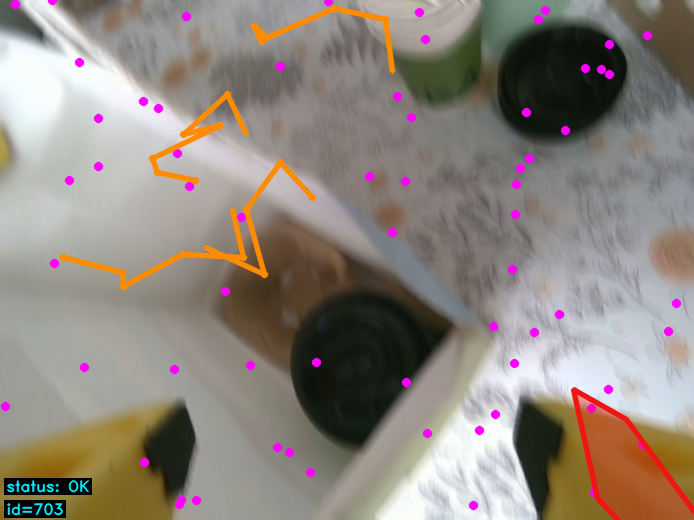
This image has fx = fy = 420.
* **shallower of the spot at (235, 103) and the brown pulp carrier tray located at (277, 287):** brown pulp carrier tray located at (277, 287)
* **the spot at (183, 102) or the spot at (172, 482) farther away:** spot at (183, 102)
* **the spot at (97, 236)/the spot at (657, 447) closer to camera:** spot at (657, 447)
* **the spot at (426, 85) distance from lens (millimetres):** 341
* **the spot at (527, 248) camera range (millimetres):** 335
